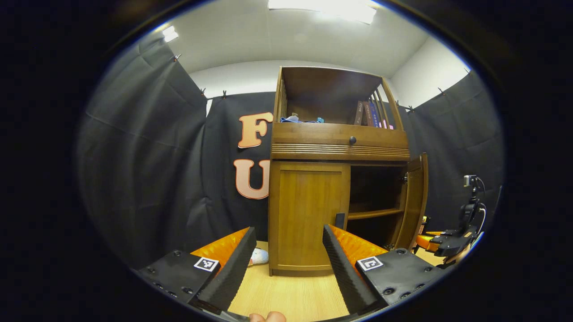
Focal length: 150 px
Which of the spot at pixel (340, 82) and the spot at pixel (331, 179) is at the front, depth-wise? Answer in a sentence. In the comparison between the spot at pixel (340, 82) and the spot at pixel (331, 179), the closer to the camera is the spot at pixel (331, 179).
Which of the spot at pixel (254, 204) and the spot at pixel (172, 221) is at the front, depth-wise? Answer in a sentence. In the comparison between the spot at pixel (254, 204) and the spot at pixel (172, 221), the closer to the camera is the spot at pixel (172, 221).
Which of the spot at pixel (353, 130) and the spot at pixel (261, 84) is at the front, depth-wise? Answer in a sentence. In the comparison between the spot at pixel (353, 130) and the spot at pixel (261, 84), the closer to the camera is the spot at pixel (353, 130).
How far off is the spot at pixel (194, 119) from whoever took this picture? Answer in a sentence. The distance from the camera to the spot at pixel (194, 119) is 917 mm.
